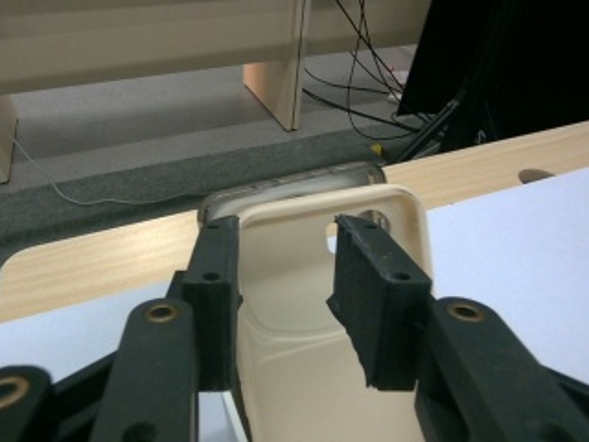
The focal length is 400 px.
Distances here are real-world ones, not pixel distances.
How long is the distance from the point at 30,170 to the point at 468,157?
1.606 m

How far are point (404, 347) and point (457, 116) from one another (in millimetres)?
1538

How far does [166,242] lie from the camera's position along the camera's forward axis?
1.165 feet

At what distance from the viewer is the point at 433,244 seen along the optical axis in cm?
34.8

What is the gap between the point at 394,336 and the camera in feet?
0.262

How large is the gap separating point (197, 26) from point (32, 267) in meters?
1.275

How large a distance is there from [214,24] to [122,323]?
4.481 feet

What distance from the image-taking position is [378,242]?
3.74 inches

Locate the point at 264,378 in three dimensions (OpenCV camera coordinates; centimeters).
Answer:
(-1.2, 6.2, 15.7)

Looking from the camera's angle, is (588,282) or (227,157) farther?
(227,157)

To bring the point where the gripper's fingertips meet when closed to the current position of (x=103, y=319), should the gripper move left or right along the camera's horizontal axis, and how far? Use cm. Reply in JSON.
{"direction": "left", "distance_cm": 13.3}

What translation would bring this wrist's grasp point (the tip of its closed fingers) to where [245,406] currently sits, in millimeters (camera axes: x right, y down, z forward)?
(-16, 58, 25)

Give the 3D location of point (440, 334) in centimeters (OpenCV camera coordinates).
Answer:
(2.4, 1.9, 6.8)

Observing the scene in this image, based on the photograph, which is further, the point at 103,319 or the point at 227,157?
the point at 227,157

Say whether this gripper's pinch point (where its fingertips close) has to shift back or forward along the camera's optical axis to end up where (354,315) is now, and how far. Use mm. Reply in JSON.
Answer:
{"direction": "back", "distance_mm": 18}

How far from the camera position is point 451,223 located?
371mm

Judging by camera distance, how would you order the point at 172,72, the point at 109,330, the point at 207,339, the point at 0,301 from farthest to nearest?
the point at 172,72 > the point at 0,301 > the point at 109,330 > the point at 207,339

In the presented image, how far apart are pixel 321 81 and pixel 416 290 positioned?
7.445 feet

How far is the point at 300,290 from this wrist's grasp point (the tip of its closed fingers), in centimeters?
5.3

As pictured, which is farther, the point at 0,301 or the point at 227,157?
the point at 227,157

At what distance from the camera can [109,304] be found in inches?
10.90

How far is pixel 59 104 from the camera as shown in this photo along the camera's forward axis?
74.73 inches

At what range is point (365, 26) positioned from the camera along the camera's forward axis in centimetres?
153.7

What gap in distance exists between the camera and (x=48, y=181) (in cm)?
143.9

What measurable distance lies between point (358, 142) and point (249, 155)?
1.581ft

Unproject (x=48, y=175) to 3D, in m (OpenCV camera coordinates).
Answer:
(-0.959, -0.176, 1.460)

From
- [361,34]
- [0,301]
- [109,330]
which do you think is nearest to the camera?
[109,330]
